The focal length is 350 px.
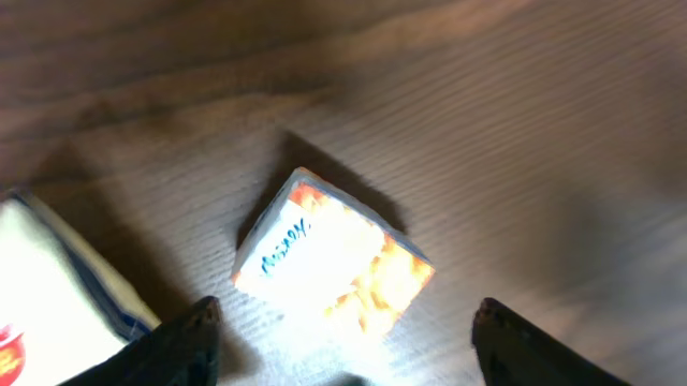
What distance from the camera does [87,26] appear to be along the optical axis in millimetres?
125

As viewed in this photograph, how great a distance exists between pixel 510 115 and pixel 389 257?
9.3 cm

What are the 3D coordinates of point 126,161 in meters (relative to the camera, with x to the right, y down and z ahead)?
(-0.088, -0.013, 0.138)

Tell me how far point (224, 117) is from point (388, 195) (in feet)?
0.260

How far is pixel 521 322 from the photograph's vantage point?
7.6cm

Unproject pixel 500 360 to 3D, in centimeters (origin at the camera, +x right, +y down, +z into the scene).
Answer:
(3.6, 3.8, 7.9)

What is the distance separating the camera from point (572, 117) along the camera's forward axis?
176mm

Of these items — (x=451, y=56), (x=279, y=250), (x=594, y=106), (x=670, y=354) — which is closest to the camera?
(x=279, y=250)

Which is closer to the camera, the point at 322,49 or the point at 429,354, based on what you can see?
the point at 322,49

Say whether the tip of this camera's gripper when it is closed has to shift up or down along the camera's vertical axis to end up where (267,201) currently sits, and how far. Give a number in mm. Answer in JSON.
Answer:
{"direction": "up", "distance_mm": 30}

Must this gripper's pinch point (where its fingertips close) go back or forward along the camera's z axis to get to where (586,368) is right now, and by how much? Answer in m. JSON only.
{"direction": "back", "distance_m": 0.037}

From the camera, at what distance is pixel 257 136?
5.73 inches

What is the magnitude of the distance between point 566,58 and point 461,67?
57 millimetres

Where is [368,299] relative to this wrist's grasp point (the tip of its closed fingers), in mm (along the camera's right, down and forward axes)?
(11, 10, 48)

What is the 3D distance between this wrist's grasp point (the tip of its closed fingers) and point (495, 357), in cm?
3.9

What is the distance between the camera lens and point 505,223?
184 millimetres

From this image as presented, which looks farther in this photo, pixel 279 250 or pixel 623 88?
pixel 623 88

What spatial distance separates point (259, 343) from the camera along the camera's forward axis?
0.168 m

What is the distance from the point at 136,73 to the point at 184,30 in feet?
0.080

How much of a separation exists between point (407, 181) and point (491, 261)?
0.226ft

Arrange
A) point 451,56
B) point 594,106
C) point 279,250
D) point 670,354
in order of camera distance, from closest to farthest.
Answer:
1. point 279,250
2. point 451,56
3. point 594,106
4. point 670,354

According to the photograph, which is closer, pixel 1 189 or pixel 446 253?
pixel 1 189

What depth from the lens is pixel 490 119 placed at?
6.53 inches

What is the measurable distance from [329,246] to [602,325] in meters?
0.198

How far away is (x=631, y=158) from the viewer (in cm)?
19.1

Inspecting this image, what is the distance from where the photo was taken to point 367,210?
0.155 m

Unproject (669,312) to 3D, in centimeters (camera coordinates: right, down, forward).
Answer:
(21.4, 7.9, 22.8)
